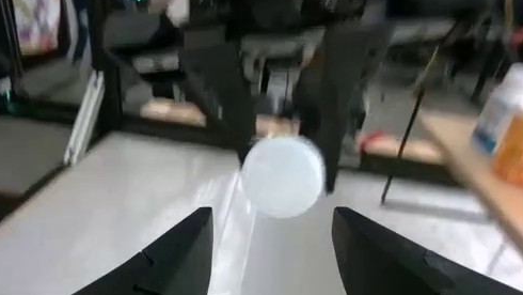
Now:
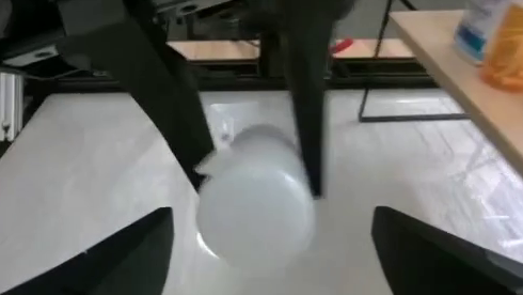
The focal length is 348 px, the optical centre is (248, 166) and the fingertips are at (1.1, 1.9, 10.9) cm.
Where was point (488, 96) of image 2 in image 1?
[497, 186]
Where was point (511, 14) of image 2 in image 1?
[516, 123]
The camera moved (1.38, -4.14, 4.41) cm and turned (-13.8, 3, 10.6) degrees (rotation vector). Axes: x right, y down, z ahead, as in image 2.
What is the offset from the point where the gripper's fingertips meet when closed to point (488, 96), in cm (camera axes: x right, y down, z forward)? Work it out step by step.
Same point in image 1: (497, 186)
Lens distortion: small
Corrected for the turn = (497, 186) rotated by (13.8, -3, -10.6) degrees = (469, 58)
Disparity in y = 58 - 96 = -38 px
Pixels from centre = 58 - 166 = -108 px
Depth = (focal length * move down - pixels from centre * move ahead) / disparity = (348 * (-4.14) - (-108) * 4.41) / (-38) = (-1440.72 - (-476.28)) / (-38) = -964.44 / (-38) = 25.4 cm
Right of the camera: about 17.8 cm
Down from the camera: about -5.1 cm
Offset = (right, down, depth) - fingertips = (17.8, -5.1, 25.4) - (1.1, 1.9, 10.9) = (16.7, -7.0, 14.5) cm
If I closed now, would that point be between the fingertips? no
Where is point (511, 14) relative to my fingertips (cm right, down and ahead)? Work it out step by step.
Same point in image 1: (516, 123)
Lens distortion: small
Corrected for the turn = (516, 123) rotated by (13.8, -3, -10.6) degrees = (487, -13)
Disparity in y = -13 - 14 = -27 px
Pixels from centre = -13 - 166 = -179 px
Depth = (focal length * move down - pixels from centre * move ahead) / disparity = (348 * (-4.14) - (-179) * 4.41) / (-27) = (-1440.72 - (-789.39)) / (-27) = -651.33 / (-27) = 24.1 cm
Right of the camera: about 18.6 cm
Down from the camera: about -10.7 cm
Offset = (right, down, depth) - fingertips = (18.6, -10.7, 24.1) - (1.1, 1.9, 10.9) = (17.5, -12.6, 13.2) cm
If I closed now, would that point be between the fingertips? no
